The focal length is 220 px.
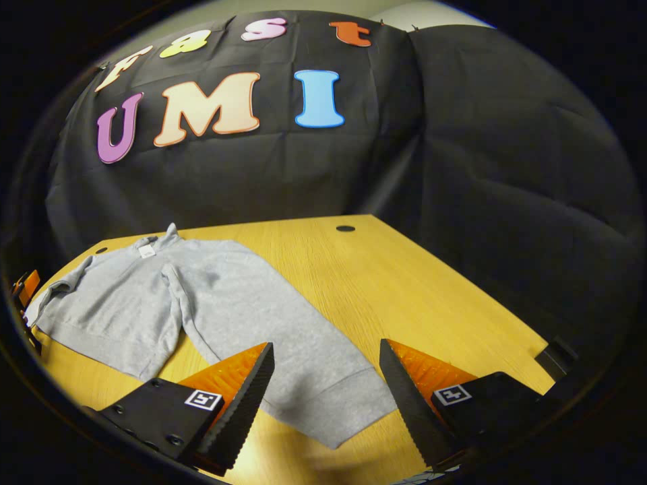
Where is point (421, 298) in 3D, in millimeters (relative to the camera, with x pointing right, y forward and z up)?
(148, 292, -96)

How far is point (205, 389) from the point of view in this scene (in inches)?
2.61

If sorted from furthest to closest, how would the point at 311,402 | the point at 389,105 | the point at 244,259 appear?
the point at 389,105, the point at 244,259, the point at 311,402

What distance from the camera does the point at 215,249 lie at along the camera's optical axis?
455mm

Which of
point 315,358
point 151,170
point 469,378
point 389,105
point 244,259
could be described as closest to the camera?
point 469,378

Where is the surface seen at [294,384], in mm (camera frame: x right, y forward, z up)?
(-28, 162, -153)

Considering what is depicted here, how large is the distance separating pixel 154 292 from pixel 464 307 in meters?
0.51

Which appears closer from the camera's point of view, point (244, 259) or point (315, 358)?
point (315, 358)

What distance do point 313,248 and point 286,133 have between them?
1.447 feet

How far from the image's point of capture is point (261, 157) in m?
0.62

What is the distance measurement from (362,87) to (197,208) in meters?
0.76

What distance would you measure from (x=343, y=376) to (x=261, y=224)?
59.4 cm

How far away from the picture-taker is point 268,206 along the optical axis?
0.69 metres

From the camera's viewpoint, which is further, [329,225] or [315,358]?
[329,225]

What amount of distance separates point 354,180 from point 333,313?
0.57 metres

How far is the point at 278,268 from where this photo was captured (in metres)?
0.40

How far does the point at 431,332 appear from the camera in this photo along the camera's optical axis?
222 millimetres

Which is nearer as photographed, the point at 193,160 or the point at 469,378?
the point at 469,378

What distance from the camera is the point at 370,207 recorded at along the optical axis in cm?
76.5

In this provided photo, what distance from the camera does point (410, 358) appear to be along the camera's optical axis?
0.334 ft

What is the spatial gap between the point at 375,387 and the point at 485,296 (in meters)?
0.26

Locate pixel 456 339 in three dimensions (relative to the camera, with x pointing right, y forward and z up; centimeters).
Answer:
(16.4, 20.2, -13.5)

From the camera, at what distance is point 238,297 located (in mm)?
295
